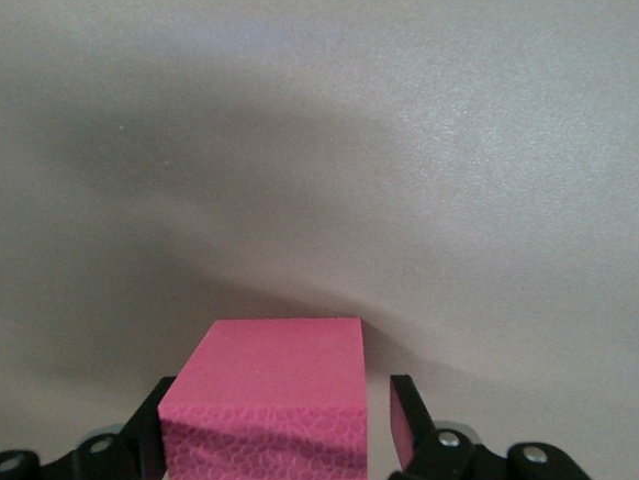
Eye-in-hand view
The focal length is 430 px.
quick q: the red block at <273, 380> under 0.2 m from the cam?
Yep.
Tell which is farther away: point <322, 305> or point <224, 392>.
Point <322, 305>.
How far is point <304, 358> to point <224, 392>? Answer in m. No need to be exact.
0.03 m.
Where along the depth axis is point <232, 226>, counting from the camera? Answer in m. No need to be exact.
0.17 m.
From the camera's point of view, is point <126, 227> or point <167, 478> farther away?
Point <167, 478>.
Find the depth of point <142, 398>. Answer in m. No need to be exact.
0.19 m.
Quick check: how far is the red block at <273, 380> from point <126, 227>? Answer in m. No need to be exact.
0.09 m.
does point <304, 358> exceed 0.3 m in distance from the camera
Nope.
